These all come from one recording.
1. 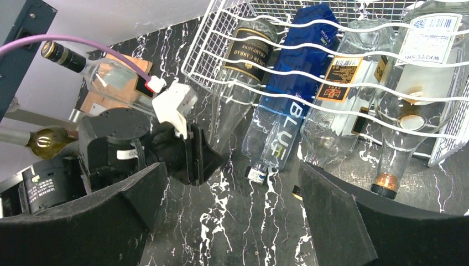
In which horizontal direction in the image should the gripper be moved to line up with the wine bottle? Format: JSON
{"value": "left"}
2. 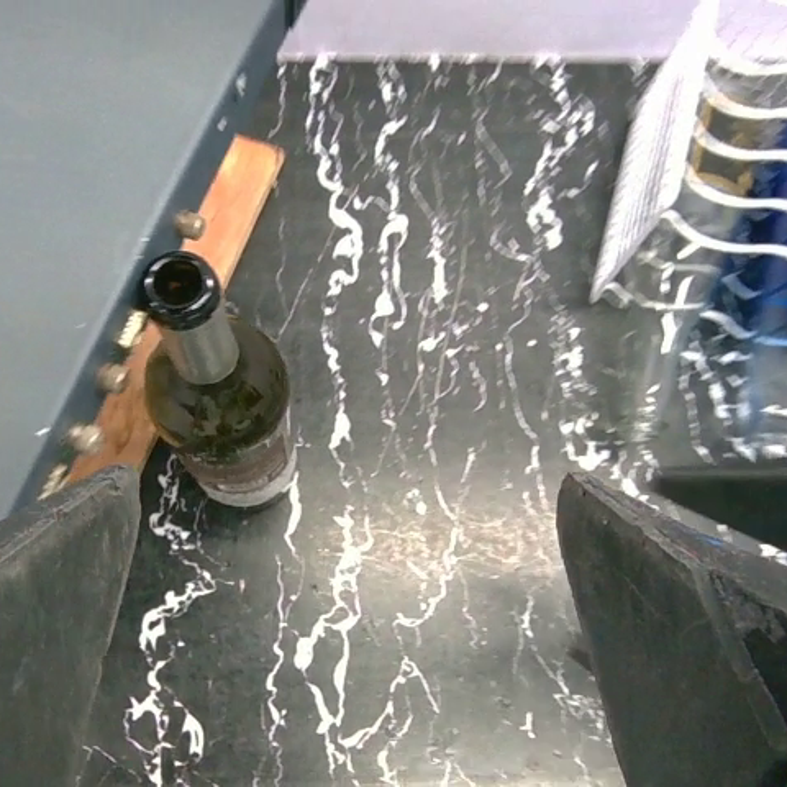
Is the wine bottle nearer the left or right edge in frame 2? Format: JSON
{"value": "left"}
